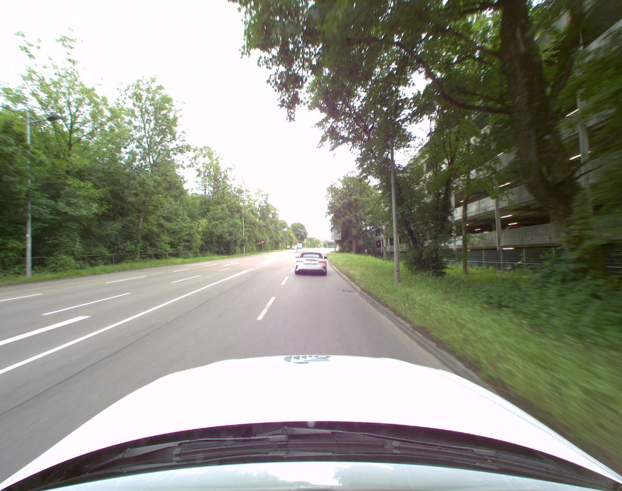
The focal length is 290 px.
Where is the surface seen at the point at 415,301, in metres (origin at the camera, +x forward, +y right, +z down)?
(6.18, 2.20, 1.17)

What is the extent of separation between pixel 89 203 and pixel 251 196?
43.8m

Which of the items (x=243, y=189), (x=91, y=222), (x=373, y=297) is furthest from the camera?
(x=243, y=189)

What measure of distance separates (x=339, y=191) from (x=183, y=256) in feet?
88.9

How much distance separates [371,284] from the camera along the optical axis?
33.0 feet

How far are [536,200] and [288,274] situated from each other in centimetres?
1199

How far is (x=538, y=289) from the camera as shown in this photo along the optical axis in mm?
5946

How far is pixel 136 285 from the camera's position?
11.7 meters

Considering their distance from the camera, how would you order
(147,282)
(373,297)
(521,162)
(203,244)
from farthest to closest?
(203,244)
(147,282)
(373,297)
(521,162)

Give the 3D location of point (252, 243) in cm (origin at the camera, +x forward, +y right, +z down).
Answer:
(6157, -1274, -48)

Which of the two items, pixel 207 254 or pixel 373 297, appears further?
pixel 207 254

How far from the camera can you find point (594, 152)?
5.49 m

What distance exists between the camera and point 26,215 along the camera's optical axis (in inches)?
524

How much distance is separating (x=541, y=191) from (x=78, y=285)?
53.7ft

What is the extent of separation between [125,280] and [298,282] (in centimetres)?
842

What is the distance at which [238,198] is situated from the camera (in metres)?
50.8

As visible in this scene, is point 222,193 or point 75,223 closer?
point 75,223

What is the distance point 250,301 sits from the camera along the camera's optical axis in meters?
8.41

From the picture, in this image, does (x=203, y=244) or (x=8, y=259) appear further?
(x=203, y=244)

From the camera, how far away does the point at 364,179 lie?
14.0m

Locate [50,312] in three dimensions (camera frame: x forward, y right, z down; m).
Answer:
(6.81, -6.33, 1.60)

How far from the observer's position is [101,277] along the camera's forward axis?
50.4 ft

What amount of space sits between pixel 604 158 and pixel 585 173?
85 cm
